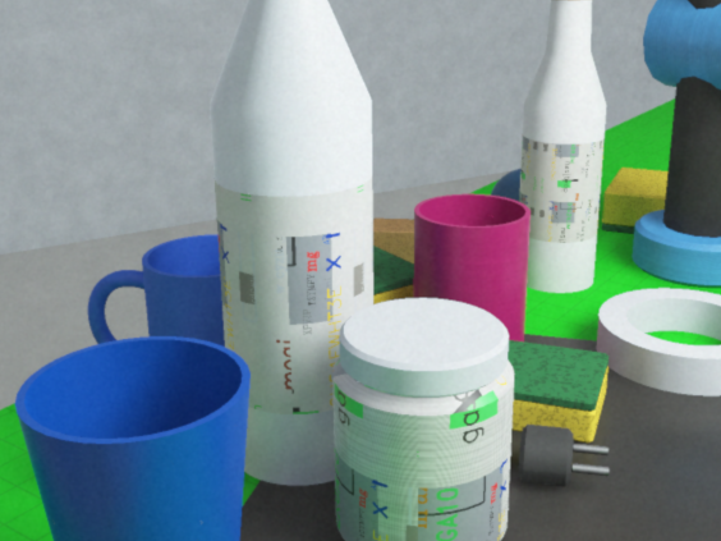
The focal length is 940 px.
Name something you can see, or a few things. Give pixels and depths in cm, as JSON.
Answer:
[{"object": "cup", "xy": [142, 493], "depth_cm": 30.9}, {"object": "bottle", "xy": [564, 145], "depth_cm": 66.9}, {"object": "jar", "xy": [422, 432], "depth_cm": 37.7}, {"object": "mug", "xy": [474, 255], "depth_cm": 57.4}]

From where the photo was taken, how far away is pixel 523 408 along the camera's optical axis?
1.671ft

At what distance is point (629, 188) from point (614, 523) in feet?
1.517

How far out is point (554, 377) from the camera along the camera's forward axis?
1.709 ft

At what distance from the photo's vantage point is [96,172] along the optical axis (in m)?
2.691

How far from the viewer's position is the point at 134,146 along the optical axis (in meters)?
2.722

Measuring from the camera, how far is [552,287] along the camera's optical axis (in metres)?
0.708

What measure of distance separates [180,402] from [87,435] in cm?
3.7

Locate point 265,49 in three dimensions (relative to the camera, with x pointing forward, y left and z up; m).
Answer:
(0.409, 0.042, 0.097)

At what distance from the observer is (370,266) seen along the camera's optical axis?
46.1 centimetres

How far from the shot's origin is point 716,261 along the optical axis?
70.1 centimetres

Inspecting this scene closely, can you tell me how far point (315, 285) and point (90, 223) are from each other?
7.938 feet

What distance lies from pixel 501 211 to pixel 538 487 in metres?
0.220

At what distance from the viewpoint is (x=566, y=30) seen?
0.655 meters

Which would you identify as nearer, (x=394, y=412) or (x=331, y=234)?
(x=394, y=412)

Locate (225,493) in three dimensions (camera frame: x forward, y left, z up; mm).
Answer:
(332, 47, -78)
